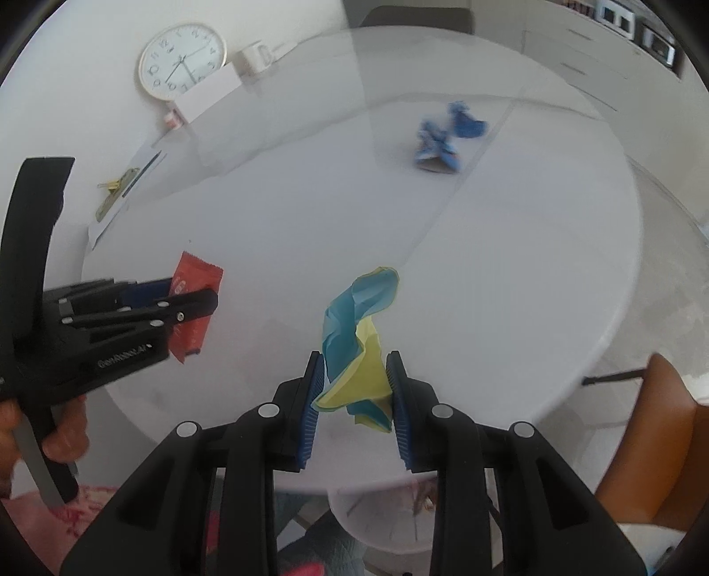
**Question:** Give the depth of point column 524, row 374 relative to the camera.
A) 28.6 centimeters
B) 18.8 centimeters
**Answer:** B)

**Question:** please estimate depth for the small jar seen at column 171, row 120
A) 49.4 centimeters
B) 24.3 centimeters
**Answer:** A)

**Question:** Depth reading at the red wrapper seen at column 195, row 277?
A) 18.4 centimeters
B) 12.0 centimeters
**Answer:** A)

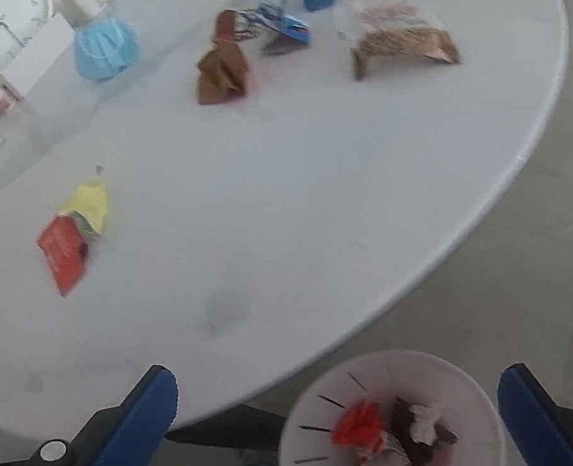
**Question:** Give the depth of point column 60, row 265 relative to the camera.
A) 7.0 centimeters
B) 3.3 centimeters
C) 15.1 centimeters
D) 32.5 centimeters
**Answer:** D)

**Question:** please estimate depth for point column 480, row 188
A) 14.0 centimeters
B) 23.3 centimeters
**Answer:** B)

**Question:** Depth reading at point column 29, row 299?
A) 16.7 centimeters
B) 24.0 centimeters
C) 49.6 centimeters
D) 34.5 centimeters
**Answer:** D)

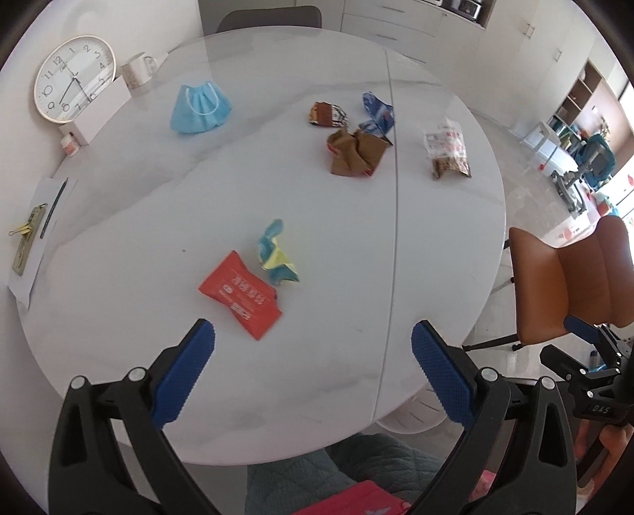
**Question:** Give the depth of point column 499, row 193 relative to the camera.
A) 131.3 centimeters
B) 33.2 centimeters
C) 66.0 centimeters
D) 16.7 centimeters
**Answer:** B)

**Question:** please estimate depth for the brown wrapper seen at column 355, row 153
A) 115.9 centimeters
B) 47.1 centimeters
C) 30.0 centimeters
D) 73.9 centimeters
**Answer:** C)

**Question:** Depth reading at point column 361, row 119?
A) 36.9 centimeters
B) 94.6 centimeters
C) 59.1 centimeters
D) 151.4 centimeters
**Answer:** A)

